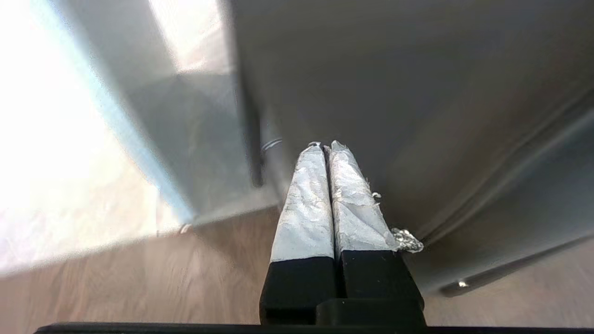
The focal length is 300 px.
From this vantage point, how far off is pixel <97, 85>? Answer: approximately 0.41 m
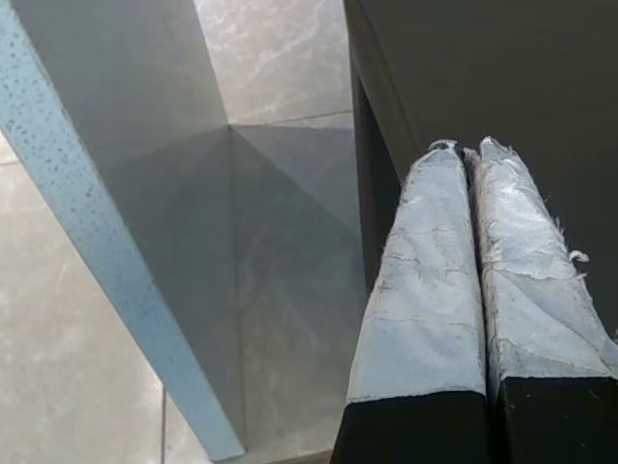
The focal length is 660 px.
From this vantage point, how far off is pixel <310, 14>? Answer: approximately 1.42 m
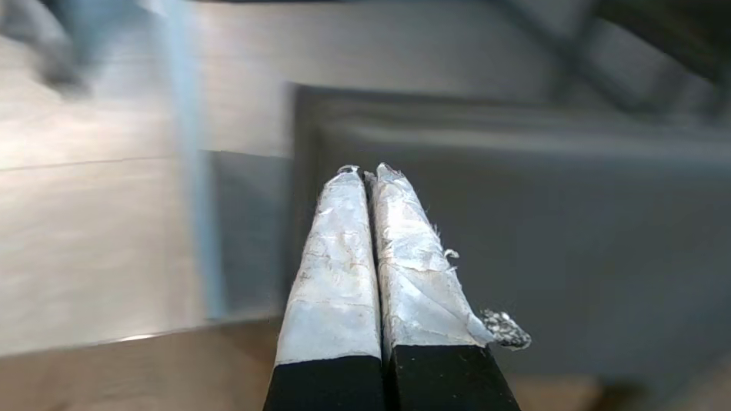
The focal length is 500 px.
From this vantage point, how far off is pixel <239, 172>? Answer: approximately 1.43 m
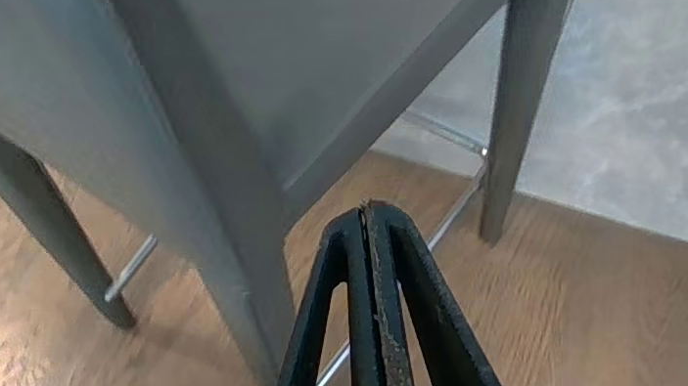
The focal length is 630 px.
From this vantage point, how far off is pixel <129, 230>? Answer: approximately 1.02 m
